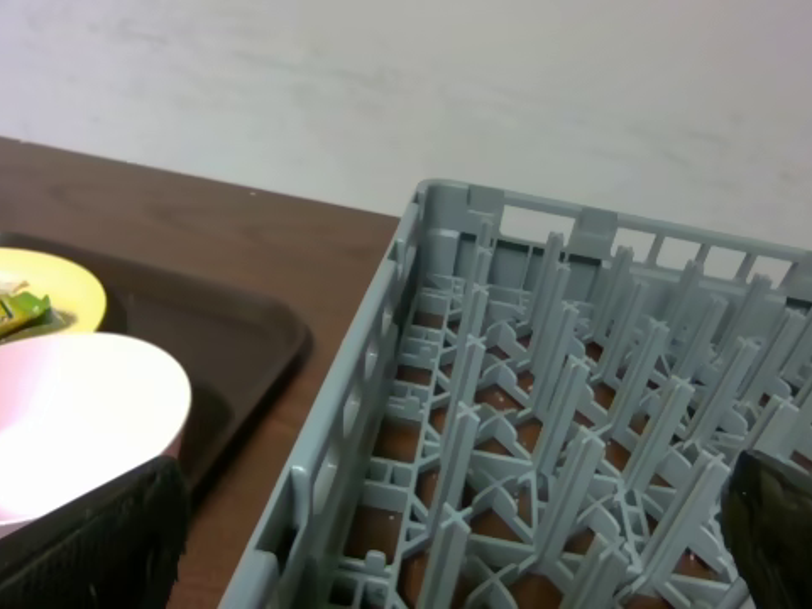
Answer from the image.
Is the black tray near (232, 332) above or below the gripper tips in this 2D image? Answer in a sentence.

In the 2D image, the black tray near (232, 332) is above the gripper tips.

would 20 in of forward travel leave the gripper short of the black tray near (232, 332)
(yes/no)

no

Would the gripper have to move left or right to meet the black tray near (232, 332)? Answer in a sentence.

In this image, the black tray near (232, 332) sits on the gripper's left.

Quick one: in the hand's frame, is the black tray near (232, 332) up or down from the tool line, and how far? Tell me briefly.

You'd move 4.4 in down.

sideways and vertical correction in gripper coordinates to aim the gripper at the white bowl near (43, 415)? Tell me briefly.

The gripper should go 8.2 in left and 3.8 in down.

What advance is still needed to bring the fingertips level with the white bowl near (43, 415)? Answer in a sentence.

Only counting the approach direction, the white bowl near (43, 415) is forward of the fingertip plane by 6.1 in.

